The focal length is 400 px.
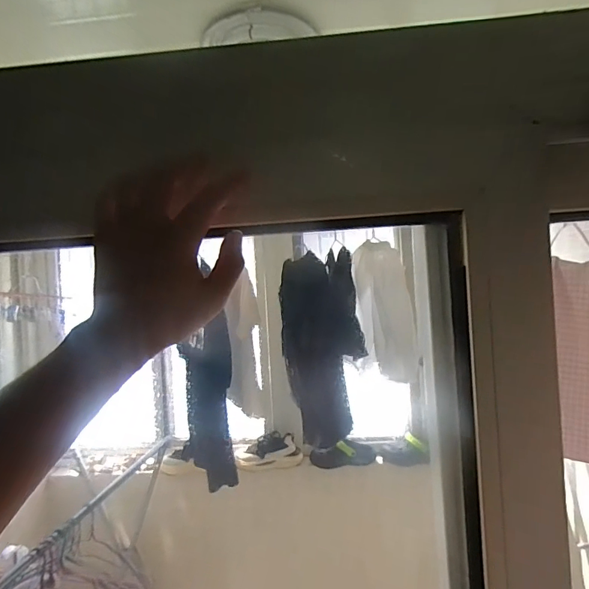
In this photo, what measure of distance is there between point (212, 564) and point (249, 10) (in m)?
1.973

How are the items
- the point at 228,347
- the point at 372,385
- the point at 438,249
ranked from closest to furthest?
the point at 438,249 → the point at 228,347 → the point at 372,385

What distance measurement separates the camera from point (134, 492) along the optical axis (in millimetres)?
1653

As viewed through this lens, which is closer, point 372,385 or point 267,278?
point 372,385

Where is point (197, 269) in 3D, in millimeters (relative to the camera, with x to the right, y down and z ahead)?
(-74, -19, 308)

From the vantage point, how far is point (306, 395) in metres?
1.356

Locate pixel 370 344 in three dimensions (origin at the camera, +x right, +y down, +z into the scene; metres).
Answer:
(0.271, 0.178, 1.434)

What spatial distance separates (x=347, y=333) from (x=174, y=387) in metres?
1.064

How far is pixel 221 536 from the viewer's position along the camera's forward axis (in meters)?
1.725

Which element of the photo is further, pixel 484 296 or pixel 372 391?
pixel 372 391

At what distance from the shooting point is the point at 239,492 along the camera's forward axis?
1.744 m

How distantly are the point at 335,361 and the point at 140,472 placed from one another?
1.034 m

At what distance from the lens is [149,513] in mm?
1656

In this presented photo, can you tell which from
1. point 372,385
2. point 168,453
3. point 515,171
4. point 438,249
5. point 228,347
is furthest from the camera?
point 168,453

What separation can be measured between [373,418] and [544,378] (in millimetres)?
1324

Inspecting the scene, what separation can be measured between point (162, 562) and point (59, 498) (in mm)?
512

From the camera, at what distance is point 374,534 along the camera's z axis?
68.13 inches

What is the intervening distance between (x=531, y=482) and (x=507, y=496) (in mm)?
23

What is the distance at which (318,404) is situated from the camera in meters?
1.308

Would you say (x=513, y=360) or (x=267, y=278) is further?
(x=267, y=278)

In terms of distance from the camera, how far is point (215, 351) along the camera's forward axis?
1.297 m

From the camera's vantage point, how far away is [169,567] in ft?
5.477

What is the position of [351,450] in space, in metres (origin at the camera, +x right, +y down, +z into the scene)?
(0.243, 0.669, 1.731)
